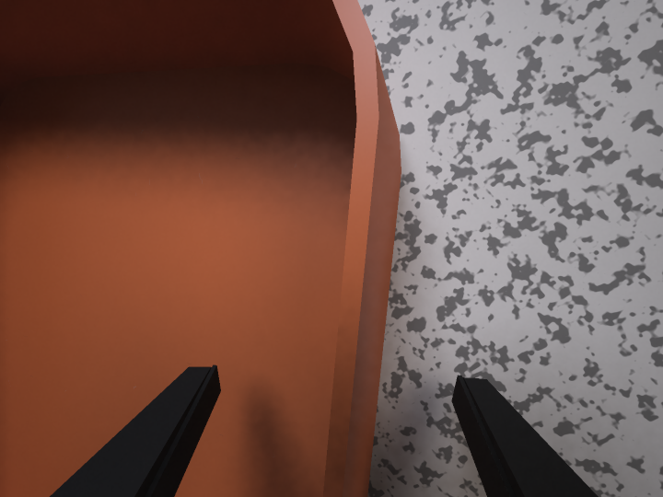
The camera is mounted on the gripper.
To point directly at point x=21, y=25, which way does the arm need to shift in the wrist camera view, upward or downward? Answer: Looks like up.
If I want the jaws centered on the tray near x=194, y=236 vertically in the wrist view, how far up or down do I go? Answer: Moving 0.023 meters up aligns it.
What is the vertical displacement of point x=193, y=197 from the gripper axis in the tool frame? Answer: 0.034 meters up relative to the gripper axis.
